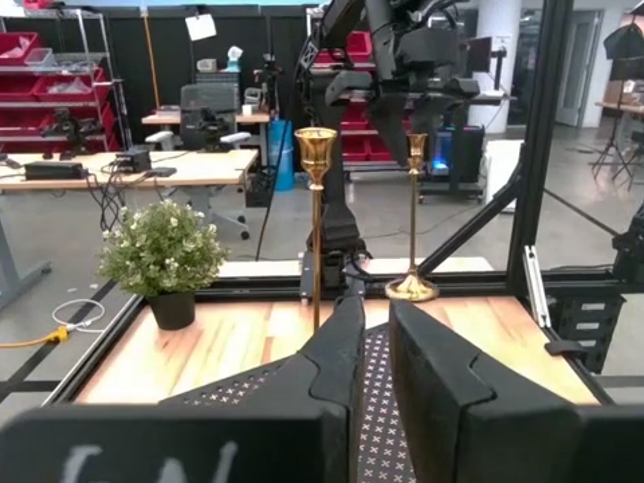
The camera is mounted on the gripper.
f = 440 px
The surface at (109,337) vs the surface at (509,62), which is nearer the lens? the surface at (109,337)
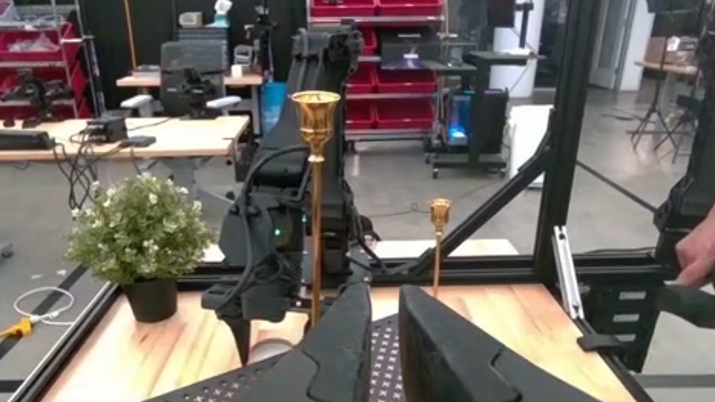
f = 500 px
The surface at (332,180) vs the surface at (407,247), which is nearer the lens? the surface at (332,180)
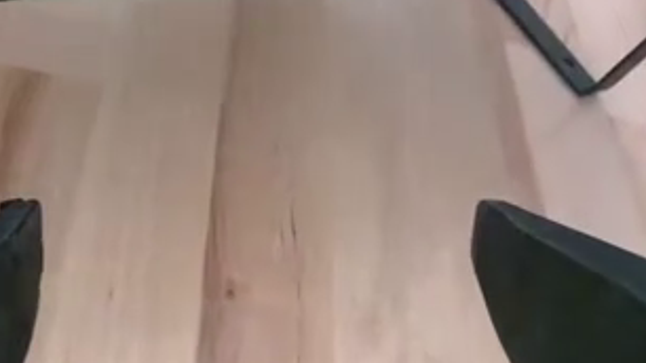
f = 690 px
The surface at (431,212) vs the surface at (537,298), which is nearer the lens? the surface at (537,298)
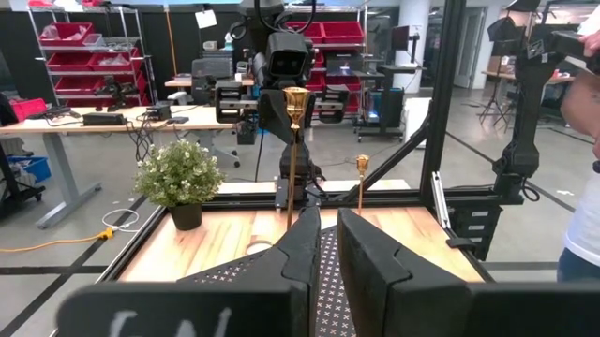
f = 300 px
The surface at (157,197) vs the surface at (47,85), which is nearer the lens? the surface at (157,197)
